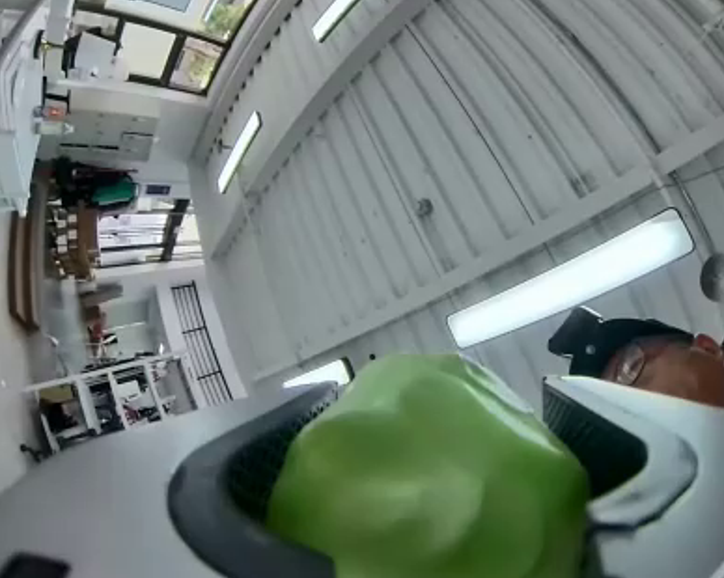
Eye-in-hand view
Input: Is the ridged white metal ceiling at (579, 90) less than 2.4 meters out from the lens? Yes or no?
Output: yes
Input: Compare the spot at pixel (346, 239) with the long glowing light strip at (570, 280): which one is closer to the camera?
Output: The long glowing light strip at (570, 280) is closer.
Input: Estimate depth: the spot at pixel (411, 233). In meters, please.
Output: 1.962 meters.
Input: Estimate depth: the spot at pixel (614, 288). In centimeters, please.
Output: Around 87.6 centimeters.
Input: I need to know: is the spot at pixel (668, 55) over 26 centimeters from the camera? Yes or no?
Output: yes
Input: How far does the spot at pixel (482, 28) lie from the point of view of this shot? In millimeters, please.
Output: I'd say 1261 millimeters.
